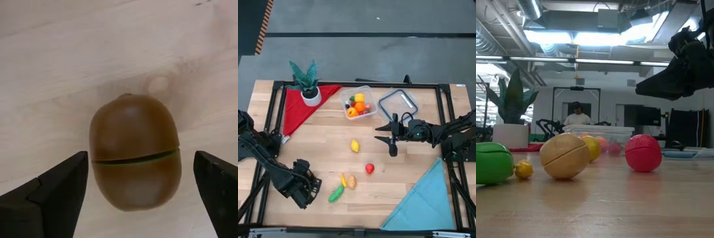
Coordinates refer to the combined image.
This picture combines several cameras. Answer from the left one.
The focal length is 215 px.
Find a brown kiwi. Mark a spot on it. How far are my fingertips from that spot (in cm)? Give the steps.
Where the fingertips would meet: pixel (136, 158), depth ≈ 11.0 cm
Brown kiwi: pixel (134, 132), depth ≈ 10.6 cm
Ahead = object depth - fingertip depth = 10.6 - 11.0 = -0.4 cm
Right of the fingertips ≈ -0.2 cm
Down from the fingertips ≈ -1.4 cm
Total distance = √(ahead² + right² + down²) = √((-0.4)² + (-0.2)² + (-1.4)²) = 1.5 cm
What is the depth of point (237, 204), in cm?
6.5
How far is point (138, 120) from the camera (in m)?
0.107
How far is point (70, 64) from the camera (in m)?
0.140
